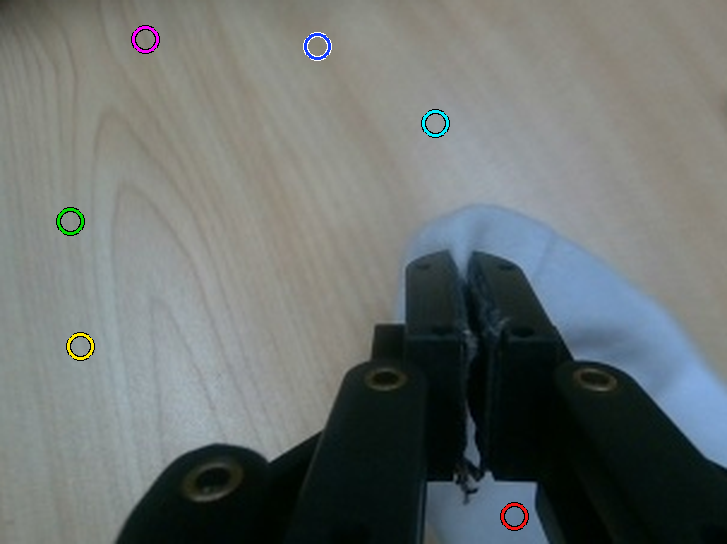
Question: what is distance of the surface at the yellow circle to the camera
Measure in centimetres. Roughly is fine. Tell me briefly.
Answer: Maybe 15 centimetres.

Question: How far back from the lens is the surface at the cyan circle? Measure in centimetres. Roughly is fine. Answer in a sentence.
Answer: I'd say 17 centimetres.

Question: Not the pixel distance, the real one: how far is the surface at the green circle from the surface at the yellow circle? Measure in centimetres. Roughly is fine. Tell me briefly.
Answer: Straight line: 4 centimetres.

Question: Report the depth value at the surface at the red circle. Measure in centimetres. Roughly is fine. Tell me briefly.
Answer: 10 centimetres.

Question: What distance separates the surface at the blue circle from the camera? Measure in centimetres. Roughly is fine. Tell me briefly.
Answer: 18 centimetres from the camera.

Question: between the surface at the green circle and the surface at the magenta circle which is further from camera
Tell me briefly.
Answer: The surface at the magenta circle, I'd say.

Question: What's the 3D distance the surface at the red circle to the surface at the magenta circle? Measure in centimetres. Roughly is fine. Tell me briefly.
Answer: Straight line: 18 centimetres.

